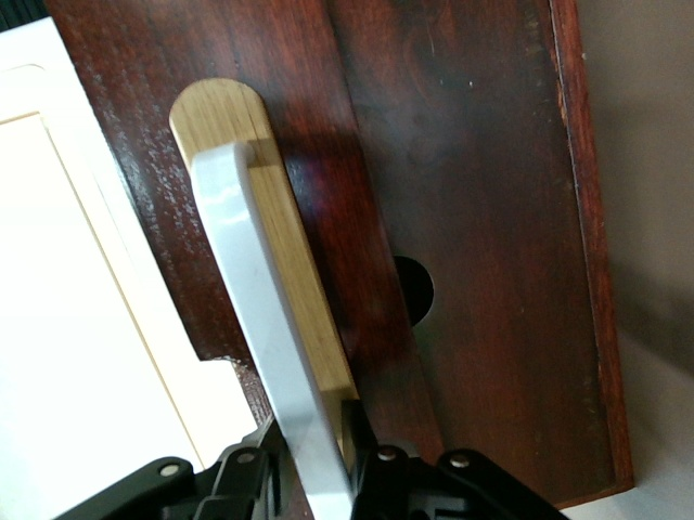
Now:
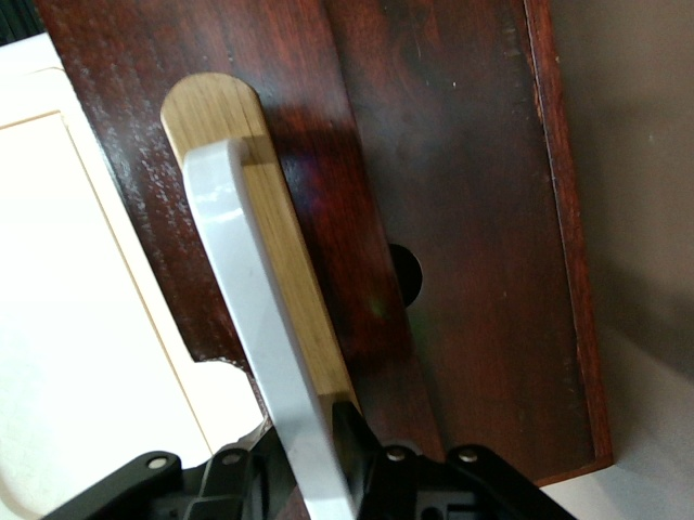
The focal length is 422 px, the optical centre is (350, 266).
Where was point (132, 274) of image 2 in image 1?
[121, 288]
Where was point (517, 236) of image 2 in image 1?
[536, 248]
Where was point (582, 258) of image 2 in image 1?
[606, 271]
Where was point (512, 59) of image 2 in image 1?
[534, 55]
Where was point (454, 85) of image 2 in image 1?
[471, 84]
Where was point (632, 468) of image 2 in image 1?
[658, 495]
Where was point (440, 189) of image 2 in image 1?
[454, 197]
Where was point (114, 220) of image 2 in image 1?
[101, 230]
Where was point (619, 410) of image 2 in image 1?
[644, 433]
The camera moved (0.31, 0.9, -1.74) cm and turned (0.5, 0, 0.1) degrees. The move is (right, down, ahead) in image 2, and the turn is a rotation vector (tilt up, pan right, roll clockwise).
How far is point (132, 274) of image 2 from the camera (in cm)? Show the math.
Same point in image 1: (121, 288)
Lens distortion: small
With the camera's turn undone = (121, 288) rotated by (-0.5, 0, -0.1) degrees = (121, 292)
Shift in y = 292 - 274 = 18 px
Pixels from centre = 292 - 266 = 26 px
Depth = (focal length × move down - pixels from centre × move ahead) / shift = (422 × 0.9 - 26 × (-1.74)) / 18 = (379.8 - (-45.24)) / 18 = 425.04 / 18 = 23.6 cm
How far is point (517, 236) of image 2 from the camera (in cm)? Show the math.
Same point in image 1: (536, 248)
Lens distortion: small
With the camera's turn undone = (536, 248) rotated by (-0.5, 0, -0.1) degrees = (536, 251)
Shift in x = 536 - 517 = 19 px
Pixels from centre = 536 - 350 = 186 px
Depth = (focal length × move right - pixels from centre × move ahead) / shift = (422 × 0.31 - 186 × (-1.74)) / 19 = (130.82 - (-323.64)) / 19 = 454.46 / 19 = 23.9 cm
